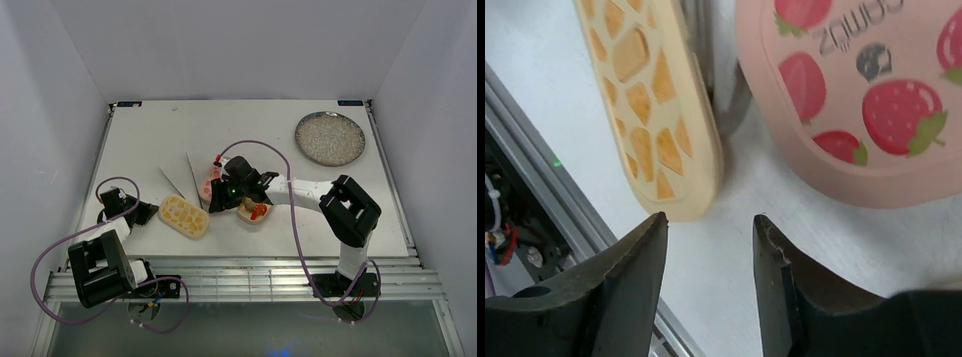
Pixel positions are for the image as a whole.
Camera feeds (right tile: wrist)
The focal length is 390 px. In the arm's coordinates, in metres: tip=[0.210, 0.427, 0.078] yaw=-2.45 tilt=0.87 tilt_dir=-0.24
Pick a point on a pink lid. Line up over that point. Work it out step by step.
Pink lid: at (883, 87)
Spot straight below the gripper: (784, 191)
Offset right in the image ≈ 0.057 m
Offset up in the image ≈ 0.052 m
Image right, in the arm's axes = (cos(yaw), sin(yaw)) = (cos(-2.45), sin(-2.45)) = (-0.770, -0.638)
Image up, in the arm's axes = (-sin(yaw), cos(yaw)) = (0.638, -0.770)
Move = offset right × image right + offset up × image up = 0.057 × (-0.770, -0.638) + 0.052 × (0.638, -0.770) = (-0.011, -0.076) m
Target = tip + move = (0.210, 0.427) + (-0.011, -0.076) = (0.199, 0.351) m
Distance to move = √((-0.011)² + (-0.076)²) = 0.077 m
Lined up before the move (within 0.02 m)? 0.077 ≥ 0.02, so no
